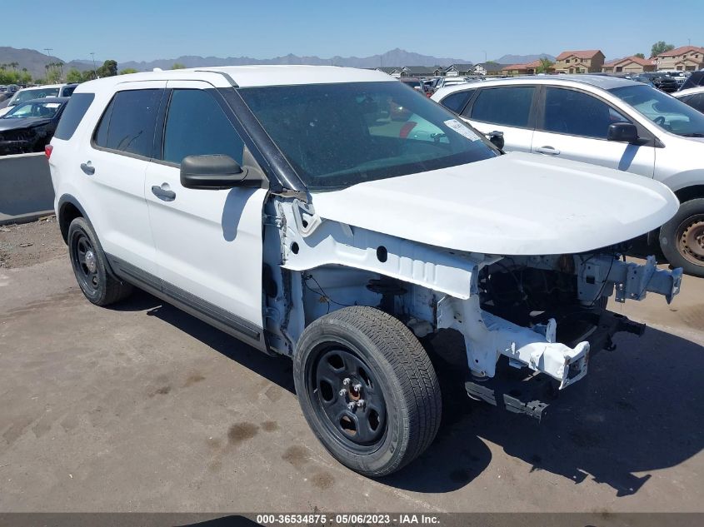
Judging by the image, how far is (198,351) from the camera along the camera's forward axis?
4605 millimetres

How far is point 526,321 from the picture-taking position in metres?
3.29

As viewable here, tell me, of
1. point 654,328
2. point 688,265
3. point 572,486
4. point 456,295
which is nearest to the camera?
point 456,295

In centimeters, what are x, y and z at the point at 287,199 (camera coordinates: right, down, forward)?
(-33, -33, 312)

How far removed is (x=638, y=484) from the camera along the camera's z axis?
9.98ft

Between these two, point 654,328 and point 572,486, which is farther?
point 654,328

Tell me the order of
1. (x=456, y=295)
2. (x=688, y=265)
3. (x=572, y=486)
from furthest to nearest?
1. (x=688, y=265)
2. (x=572, y=486)
3. (x=456, y=295)

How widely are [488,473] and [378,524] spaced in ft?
2.25

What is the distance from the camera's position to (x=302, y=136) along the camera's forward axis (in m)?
3.40

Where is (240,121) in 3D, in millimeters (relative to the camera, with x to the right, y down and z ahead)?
(-625, -798, 3396)

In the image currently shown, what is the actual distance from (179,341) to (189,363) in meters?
0.42

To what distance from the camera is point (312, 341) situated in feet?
10.2

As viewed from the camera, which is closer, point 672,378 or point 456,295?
point 456,295

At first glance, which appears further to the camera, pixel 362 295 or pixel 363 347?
pixel 362 295

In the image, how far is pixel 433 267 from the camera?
2631mm

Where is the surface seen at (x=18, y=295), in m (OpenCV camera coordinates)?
(-3.30, 0.32, 6.00)

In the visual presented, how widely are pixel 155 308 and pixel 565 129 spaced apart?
182 inches

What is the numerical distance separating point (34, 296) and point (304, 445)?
12.7 ft

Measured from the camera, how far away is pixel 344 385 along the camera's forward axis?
3107 millimetres

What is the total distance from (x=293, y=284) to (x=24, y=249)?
18.7ft

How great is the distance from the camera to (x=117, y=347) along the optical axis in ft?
15.5

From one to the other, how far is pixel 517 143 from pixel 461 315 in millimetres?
4473

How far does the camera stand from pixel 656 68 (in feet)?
258
